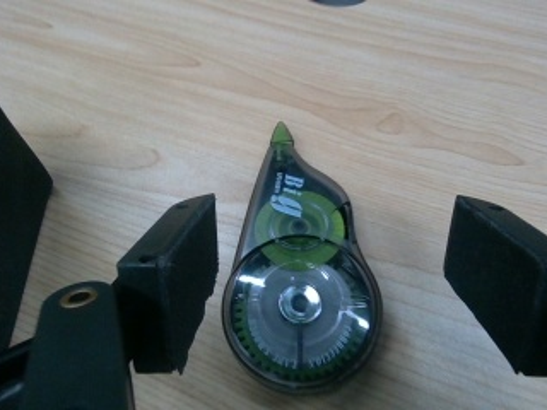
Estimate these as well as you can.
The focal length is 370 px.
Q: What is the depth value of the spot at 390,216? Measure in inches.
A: 5.6 in
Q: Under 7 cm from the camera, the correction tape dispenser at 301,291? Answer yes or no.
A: no
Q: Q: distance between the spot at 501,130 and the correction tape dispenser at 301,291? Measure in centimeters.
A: 12.4 cm
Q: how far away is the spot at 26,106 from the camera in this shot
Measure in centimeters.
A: 18.7 cm
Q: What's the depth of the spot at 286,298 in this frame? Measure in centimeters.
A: 11.3 cm
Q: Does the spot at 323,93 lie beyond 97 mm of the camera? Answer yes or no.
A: yes
